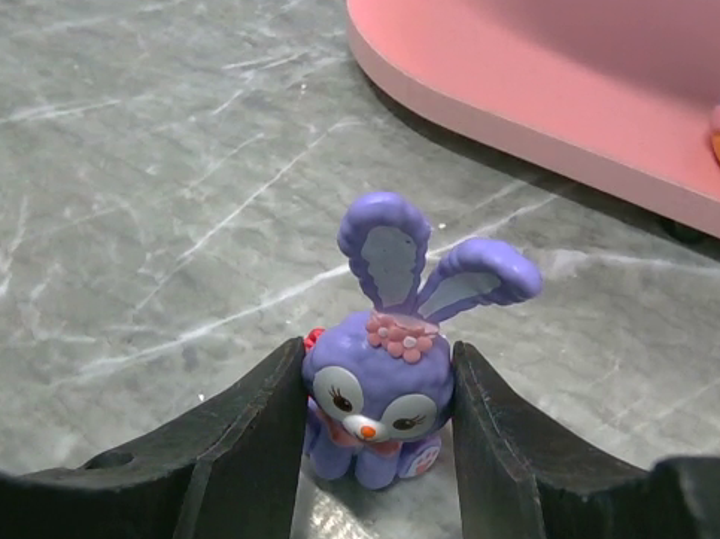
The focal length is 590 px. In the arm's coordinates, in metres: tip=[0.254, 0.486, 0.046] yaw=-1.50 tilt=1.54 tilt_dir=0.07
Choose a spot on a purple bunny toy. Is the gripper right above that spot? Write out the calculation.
Purple bunny toy: at (376, 370)
Going straight down, the gripper lands at: (377, 357)
Offset right in the image ≈ -0.001 m
Offset up in the image ≈ -0.015 m
Image right, in the arm's axes = (cos(yaw), sin(yaw)) = (cos(-1.50), sin(-1.50)) = (0.071, -0.997)
Image up, in the arm's axes = (-sin(yaw), cos(yaw)) = (0.997, 0.071)
Move = offset right · image right + offset up · image up = -0.001 · (0.071, -0.997) + (-0.015) · (0.997, 0.071) = (-0.015, 0.000) m
New position = tip + move = (0.254, 0.486) + (-0.015, 0.000) = (0.239, 0.486) m
Distance to move = √((-0.015)² + 0.000²) = 0.015 m
Lined up (within 0.02 m)? 0.015 < 0.02, so yes
